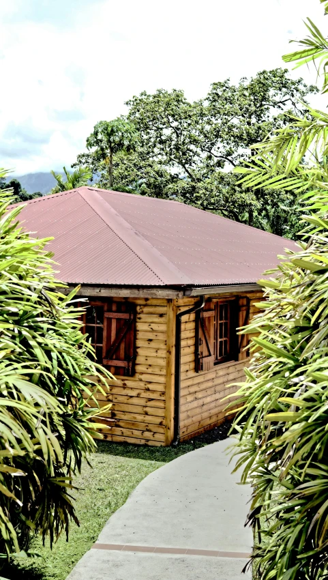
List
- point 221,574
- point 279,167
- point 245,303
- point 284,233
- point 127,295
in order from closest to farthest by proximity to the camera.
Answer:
point 279,167, point 221,574, point 127,295, point 245,303, point 284,233

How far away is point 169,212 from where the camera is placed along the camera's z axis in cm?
1589

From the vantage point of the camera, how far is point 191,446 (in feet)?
32.2

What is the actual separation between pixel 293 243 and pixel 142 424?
1273cm

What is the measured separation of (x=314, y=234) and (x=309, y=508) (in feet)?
5.24

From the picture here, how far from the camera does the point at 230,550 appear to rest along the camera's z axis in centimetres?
568

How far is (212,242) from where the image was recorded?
14391mm

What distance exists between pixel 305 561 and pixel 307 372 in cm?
103

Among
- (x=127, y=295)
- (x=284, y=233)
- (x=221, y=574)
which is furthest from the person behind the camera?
(x=284, y=233)

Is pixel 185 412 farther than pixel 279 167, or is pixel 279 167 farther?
pixel 185 412

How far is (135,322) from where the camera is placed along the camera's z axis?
996 centimetres

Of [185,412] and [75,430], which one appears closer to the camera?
[75,430]

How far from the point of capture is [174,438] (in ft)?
32.2

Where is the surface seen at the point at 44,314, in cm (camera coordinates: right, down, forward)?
(-88, 18, 423)

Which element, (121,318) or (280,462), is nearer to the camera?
(280,462)

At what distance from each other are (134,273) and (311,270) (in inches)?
271

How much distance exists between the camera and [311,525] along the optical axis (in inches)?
103

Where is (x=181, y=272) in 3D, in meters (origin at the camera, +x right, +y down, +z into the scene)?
(0.31, -0.31, 10.05)

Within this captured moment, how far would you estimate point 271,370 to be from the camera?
11.1 feet

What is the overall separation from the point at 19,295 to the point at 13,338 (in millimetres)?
284

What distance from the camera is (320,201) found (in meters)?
3.19

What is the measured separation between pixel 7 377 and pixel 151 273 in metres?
6.77

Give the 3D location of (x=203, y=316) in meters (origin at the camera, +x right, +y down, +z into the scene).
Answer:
(0.74, 0.50, 10.71)
